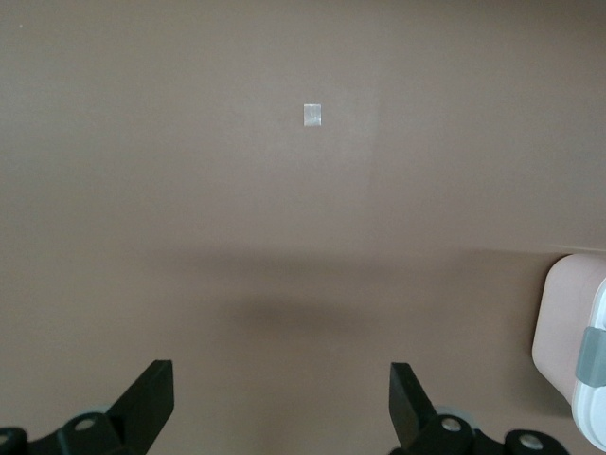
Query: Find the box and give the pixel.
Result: <573, 327>
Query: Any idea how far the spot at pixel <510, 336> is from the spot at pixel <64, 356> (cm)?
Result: 69.1 cm
